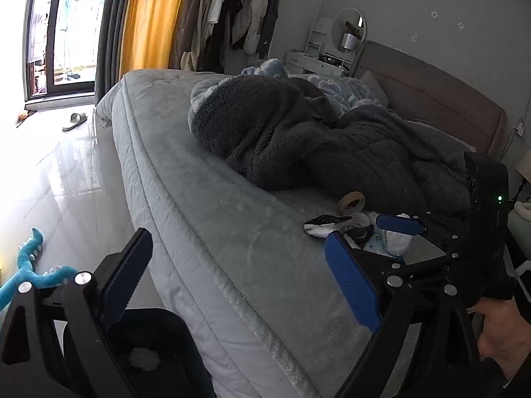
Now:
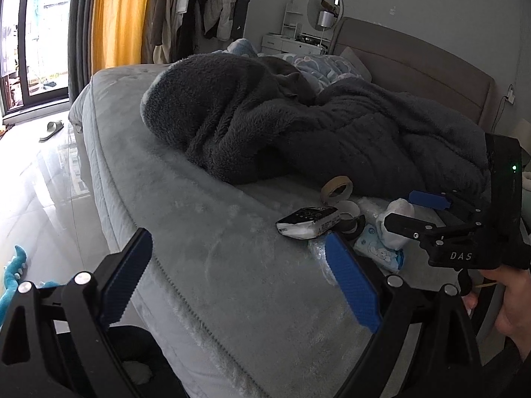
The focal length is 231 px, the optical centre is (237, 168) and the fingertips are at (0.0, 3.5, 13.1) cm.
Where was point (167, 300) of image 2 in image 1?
[214, 279]
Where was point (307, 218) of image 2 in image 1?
[328, 222]
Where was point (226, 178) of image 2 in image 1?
[262, 184]
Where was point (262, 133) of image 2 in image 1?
[297, 149]
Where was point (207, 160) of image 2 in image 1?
[247, 167]
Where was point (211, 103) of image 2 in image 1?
[255, 120]
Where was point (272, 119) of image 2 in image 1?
[307, 139]
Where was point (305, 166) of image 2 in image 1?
[328, 180]
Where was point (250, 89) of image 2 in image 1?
[287, 111]
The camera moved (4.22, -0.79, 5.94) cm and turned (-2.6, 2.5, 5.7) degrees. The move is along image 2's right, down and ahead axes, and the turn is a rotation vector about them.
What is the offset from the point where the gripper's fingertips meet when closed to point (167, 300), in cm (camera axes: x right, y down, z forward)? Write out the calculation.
Same point in image 1: (214, 279)
Lens distortion: too large to triangulate
Depth by eye ~ 19.0 cm
Right of the camera ~ -6.7 cm
Down from the camera ~ 12.8 cm
Offset = (right, down, depth) - fingertips = (-6.7, 12.8, 19.0) - (0.0, 3.5, 13.1) = (-6.7, 9.3, 5.9) cm
Is that point where the fingertips would close? no
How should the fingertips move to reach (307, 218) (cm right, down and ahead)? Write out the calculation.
Same point in image 1: (328, 222)
Lens distortion: too large to triangulate
Depth by eye ~ 24.7 cm
Right of the camera ~ 7.8 cm
Down from the camera ~ 5.6 cm
Offset = (right, down, depth) - fingertips = (7.8, 5.6, 24.7) - (0.0, 3.5, 13.1) = (7.8, 2.1, 11.6) cm
Is that point where the fingertips would close? no
